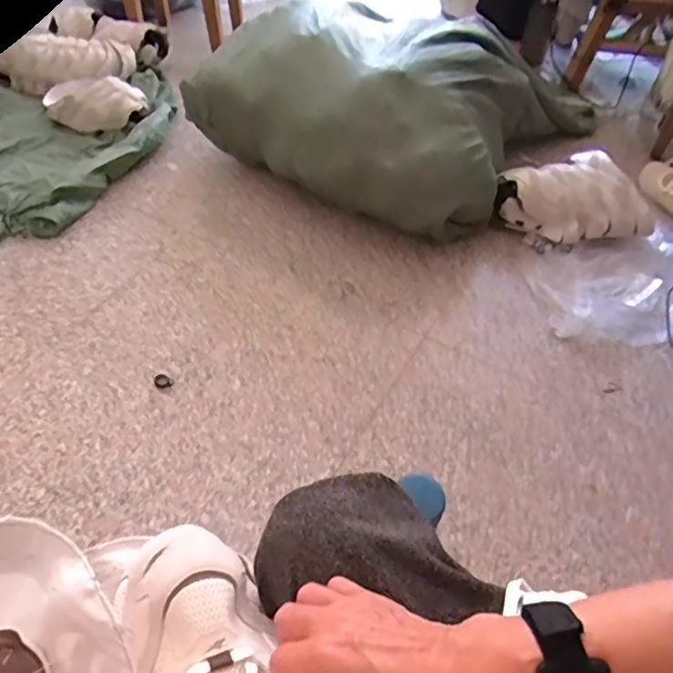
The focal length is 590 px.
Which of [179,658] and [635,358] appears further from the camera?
[635,358]

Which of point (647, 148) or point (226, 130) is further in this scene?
point (647, 148)

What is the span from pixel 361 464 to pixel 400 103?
2.169ft

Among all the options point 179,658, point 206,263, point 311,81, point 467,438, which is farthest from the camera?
point 206,263

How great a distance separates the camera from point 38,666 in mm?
362

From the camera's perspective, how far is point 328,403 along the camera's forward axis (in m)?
1.025

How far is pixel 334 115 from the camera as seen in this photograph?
3.642ft

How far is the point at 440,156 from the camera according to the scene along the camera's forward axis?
3.607ft

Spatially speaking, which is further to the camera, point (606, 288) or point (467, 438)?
point (606, 288)

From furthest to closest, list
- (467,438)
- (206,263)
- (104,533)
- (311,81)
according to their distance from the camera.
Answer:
(206,263) → (311,81) → (467,438) → (104,533)

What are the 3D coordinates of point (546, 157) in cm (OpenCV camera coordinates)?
(56.9, -48.5, 158.9)

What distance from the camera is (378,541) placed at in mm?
414

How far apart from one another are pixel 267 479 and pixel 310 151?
0.673 metres

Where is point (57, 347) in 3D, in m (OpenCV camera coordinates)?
(-0.518, 0.021, 1.092)

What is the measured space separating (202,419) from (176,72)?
143.0 cm

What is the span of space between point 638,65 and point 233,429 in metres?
1.598

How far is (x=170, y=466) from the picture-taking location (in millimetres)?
943

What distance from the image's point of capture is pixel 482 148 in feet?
3.729

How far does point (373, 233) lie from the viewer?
4.336 feet

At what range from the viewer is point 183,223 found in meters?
1.330

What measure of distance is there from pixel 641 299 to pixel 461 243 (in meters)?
0.382

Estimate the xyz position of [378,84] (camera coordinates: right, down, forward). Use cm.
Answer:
(7.8, -46.3, 107.7)

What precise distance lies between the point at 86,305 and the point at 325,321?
0.474 m
